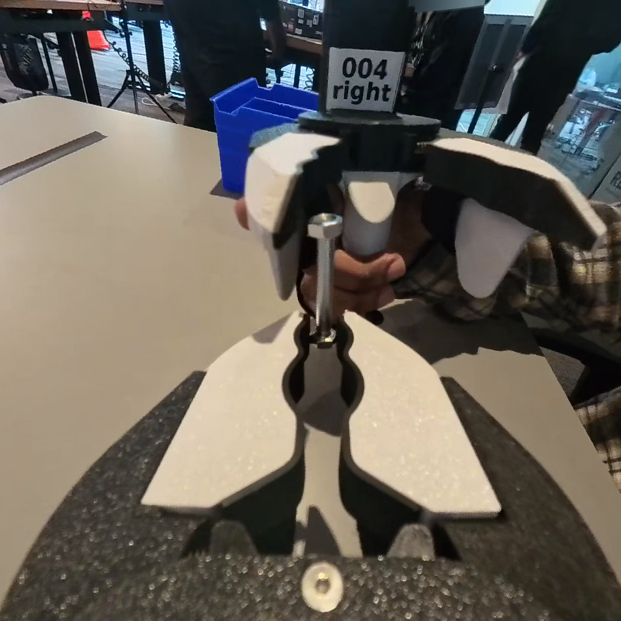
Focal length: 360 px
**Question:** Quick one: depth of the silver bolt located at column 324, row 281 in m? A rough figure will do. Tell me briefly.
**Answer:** Approximately 0.12 m.

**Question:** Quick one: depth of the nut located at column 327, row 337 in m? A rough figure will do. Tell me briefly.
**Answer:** Approximately 0.13 m.

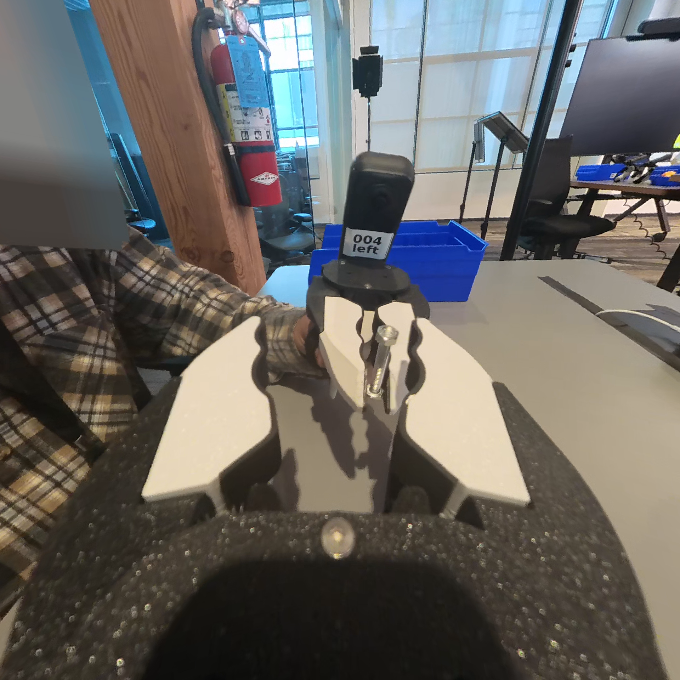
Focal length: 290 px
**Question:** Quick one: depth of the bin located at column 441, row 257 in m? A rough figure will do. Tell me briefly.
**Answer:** Approximately 0.46 m.

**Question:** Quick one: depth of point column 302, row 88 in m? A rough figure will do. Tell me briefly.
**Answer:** Approximately 3.67 m.

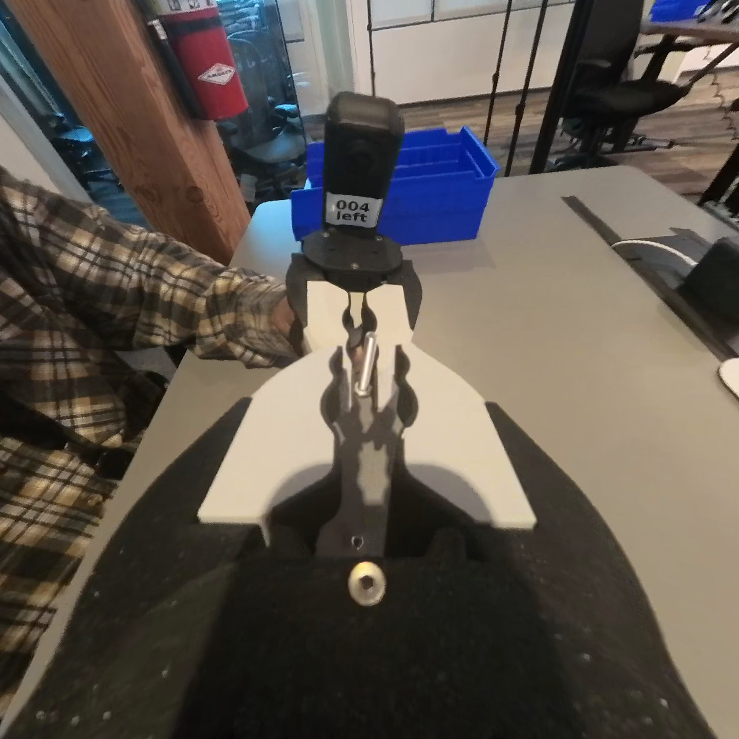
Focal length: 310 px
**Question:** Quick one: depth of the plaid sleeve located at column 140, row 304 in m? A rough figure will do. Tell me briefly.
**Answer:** Approximately 0.37 m.

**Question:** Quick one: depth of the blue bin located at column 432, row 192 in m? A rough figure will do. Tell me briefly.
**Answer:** Approximately 0.43 m.

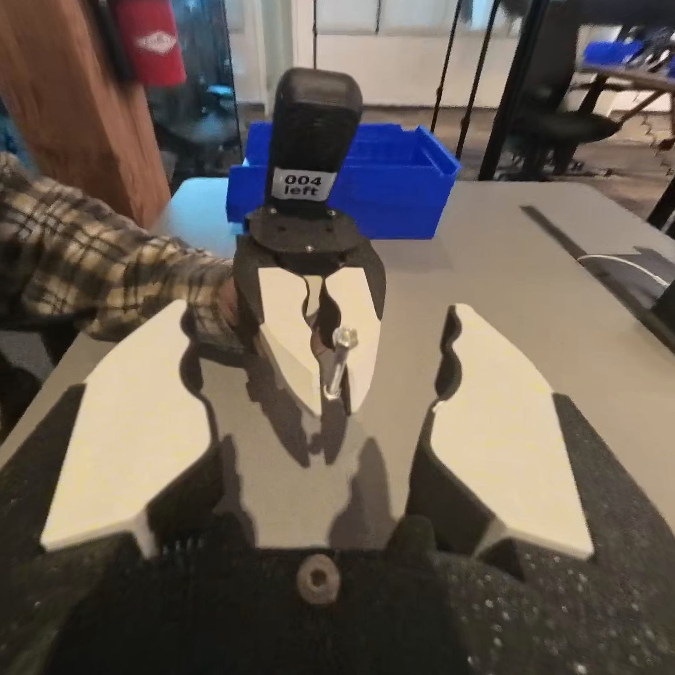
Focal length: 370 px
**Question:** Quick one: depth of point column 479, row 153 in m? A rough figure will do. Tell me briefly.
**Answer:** Approximately 3.29 m.

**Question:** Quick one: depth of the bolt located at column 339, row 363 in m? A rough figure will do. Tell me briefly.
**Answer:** Approximately 0.17 m.

